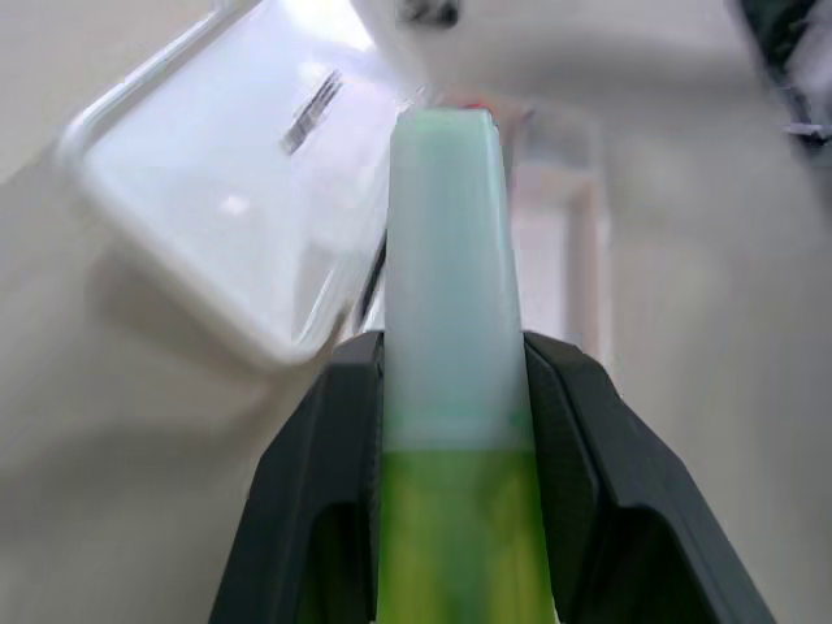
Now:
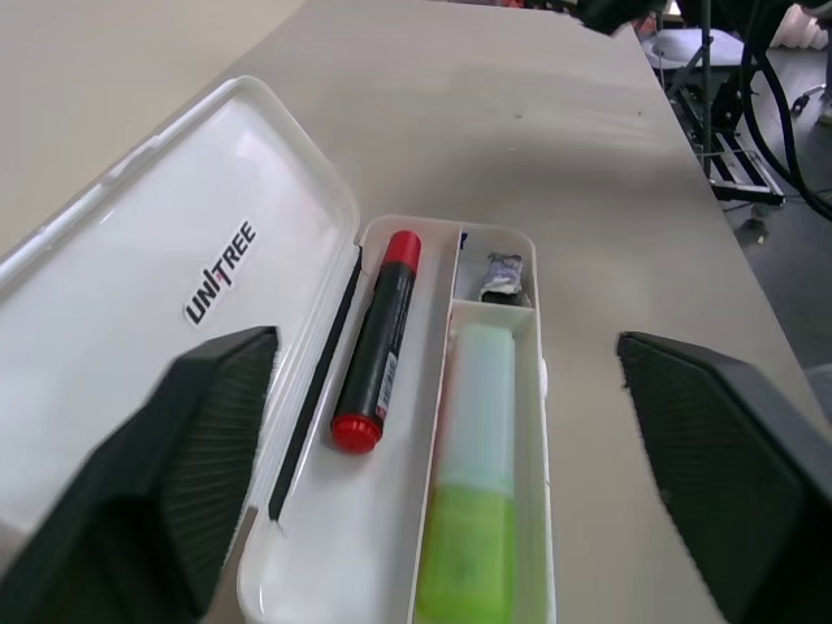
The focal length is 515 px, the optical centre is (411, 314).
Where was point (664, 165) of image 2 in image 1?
[723, 65]
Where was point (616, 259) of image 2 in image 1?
[671, 144]
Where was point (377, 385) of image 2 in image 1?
hidden
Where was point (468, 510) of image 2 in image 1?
hidden
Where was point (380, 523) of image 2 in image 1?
hidden
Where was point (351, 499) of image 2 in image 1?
hidden
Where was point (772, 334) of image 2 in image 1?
[816, 217]
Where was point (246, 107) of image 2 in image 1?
out of view
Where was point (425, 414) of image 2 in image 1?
hidden
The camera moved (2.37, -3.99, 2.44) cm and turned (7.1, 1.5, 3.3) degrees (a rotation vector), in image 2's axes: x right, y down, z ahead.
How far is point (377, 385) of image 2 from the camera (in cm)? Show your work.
Match in image 1: hidden, so can't triangulate
Depth by eye ≈ 19.7 cm
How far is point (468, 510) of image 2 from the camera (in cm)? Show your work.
Match in image 1: hidden, so can't triangulate
Depth by eye ≈ 16.8 cm
